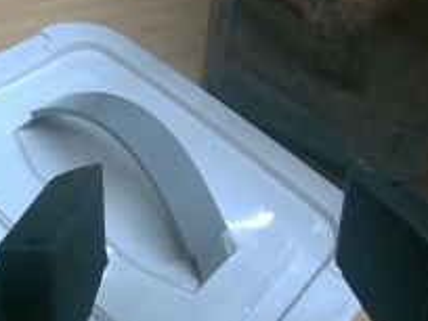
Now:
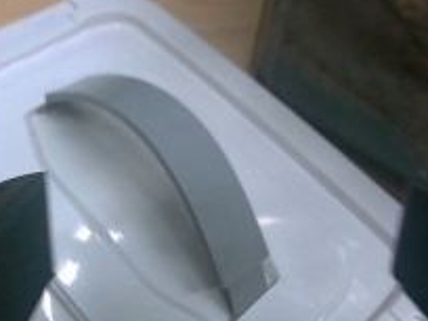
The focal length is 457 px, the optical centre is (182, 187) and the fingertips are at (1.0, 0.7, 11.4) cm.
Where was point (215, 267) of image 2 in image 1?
[183, 240]
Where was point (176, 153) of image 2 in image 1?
[146, 148]
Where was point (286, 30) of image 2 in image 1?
[227, 48]
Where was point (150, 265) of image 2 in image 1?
[129, 245]
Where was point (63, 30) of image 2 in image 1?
[41, 58]
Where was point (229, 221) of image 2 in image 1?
[193, 203]
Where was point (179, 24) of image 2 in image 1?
[139, 48]
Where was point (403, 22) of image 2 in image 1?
[316, 37]
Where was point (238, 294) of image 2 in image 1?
[203, 261]
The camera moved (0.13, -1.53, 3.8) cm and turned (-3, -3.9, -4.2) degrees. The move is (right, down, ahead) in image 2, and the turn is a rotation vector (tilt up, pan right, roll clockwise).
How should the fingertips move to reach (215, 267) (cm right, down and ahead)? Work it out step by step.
Match in image 1: (183, 240)
Lens distortion: small
Corrected for the turn = (183, 240) rotated by (3, 3.9, 4.2) degrees = (211, 217)
Disparity in y = 217 - 267 = -50 px
Pixels from centre = 217 - 187 = 30 px
Depth = (focal length · move down - pixels from centre · move ahead) / disparity = (457 · (-1.53) - 30 · 3.8) / (-50) = (-699.21 - 114) / (-50) = -813.21 / (-50) = 16.3 cm
Right of the camera = (x - centre x) · depth / focal length = (215 - 182) · 16.3 / 457 = 1.2 cm
Down from the camera = (y - centre y) · depth / focal length = (267 - 187) · 16.3 / 457 = 2.9 cm
Offset = (right, down, depth) - fingertips = (1.2, 2.9, 16.3) - (1.0, 0.7, 11.4) = (0.2, 2.2, 4.9) cm
Would closing now pinch that exact spot? no
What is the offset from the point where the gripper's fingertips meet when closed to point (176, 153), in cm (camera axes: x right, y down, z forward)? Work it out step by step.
Match in image 1: (146, 148)
Lens distortion: small
Corrected for the turn = (146, 148) rotated by (3, 3.9, 4.2) degrees = (181, 123)
Disparity in y = 123 - 153 = -30 px
Pixels from centre = 123 - 187 = -64 px
Depth = (focal length · move down - pixels from centre · move ahead) / disparity = (457 · (-1.53) - (-64) · 3.8) / (-30) = (-699.21 - (-243.2)) / (-30) = -456.01 / (-30) = 15.2 cm
Right of the camera = (x - centre x) · depth / focal length = (176 - 182) · 15.2 / 457 = -0.2 cm
Down from the camera = (y - centre y) · depth / focal length = (153 - 187) · 15.2 / 457 = -1.1 cm
Offset = (right, down, depth) - fingertips = (-0.2, -1.1, 15.2) - (1.0, 0.7, 11.4) = (-1.2, -1.8, 3.8) cm
Would closing now pinch that exact spot? no
